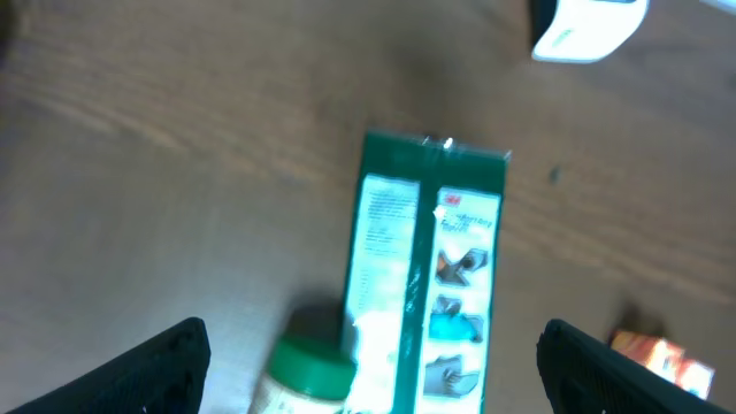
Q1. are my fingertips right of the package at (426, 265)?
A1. no

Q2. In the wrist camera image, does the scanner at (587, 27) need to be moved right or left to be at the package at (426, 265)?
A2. left

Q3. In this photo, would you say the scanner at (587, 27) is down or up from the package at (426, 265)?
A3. up

